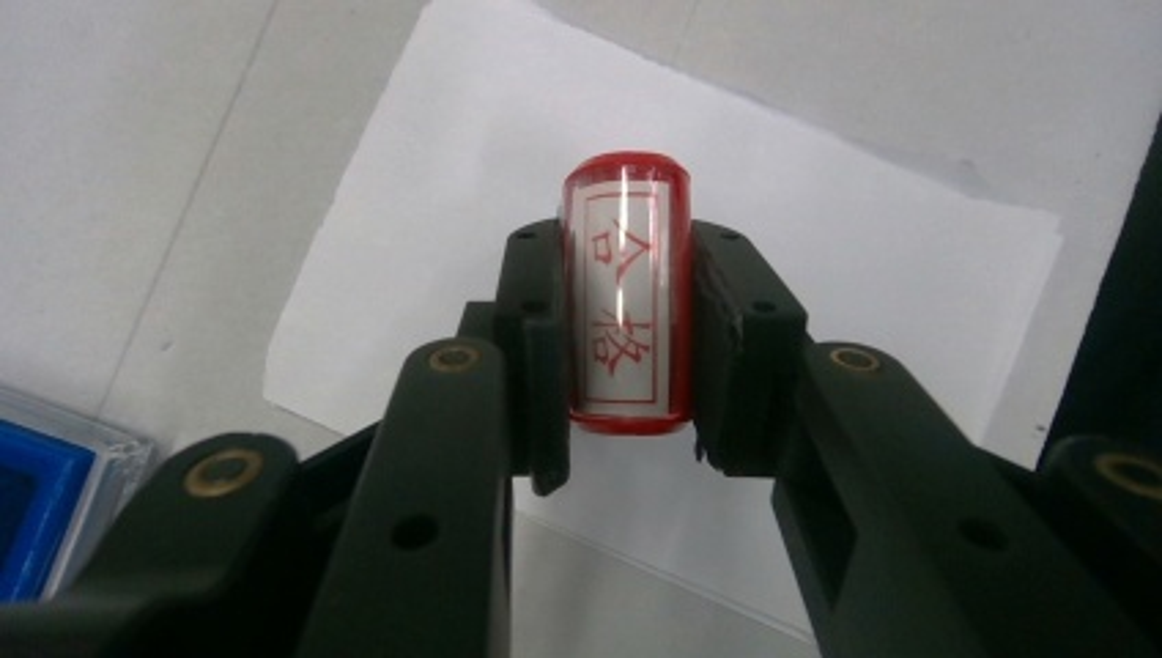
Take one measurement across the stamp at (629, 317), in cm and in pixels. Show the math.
Actual size ~ 4.8 cm
Edges: (622, 152), (634, 434)
Apparent size = sqrt((634 - 622)**2 + (434 - 152)**2) = 282 px
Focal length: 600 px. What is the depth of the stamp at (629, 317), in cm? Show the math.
Depth = focal length * actual size / apparent size = 600 * 4.8 / 282 = 10.2 cm
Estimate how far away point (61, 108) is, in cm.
13.7
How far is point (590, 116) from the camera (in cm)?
13.5
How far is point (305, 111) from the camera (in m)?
0.137
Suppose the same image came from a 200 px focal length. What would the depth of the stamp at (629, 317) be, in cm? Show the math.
Depth = focal length * actual size / apparent size = 200 * 4.8 / 282 = 3.4 cm
